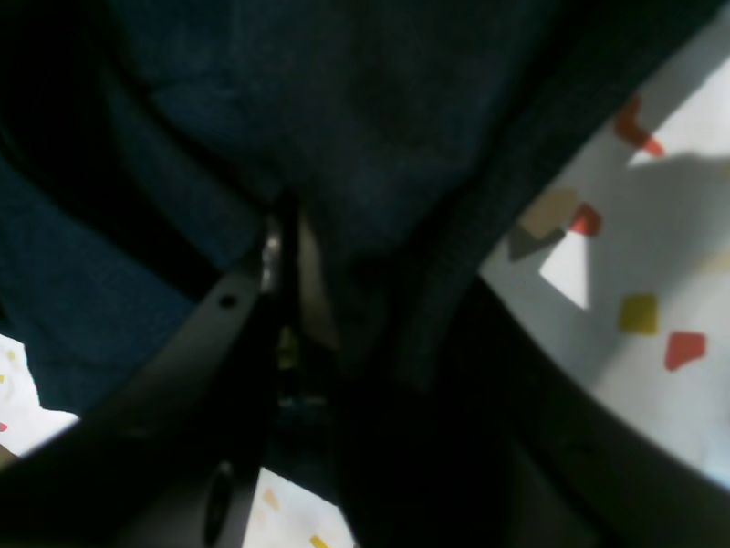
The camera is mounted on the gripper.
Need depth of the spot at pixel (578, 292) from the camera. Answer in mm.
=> About 101 mm.
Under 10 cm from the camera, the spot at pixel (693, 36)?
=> Yes.
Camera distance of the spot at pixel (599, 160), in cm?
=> About 8.9 cm.
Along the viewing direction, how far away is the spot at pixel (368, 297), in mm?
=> About 96 mm.
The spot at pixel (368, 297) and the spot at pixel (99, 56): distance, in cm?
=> About 11.0 cm.
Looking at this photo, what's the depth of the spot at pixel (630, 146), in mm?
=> About 87 mm.
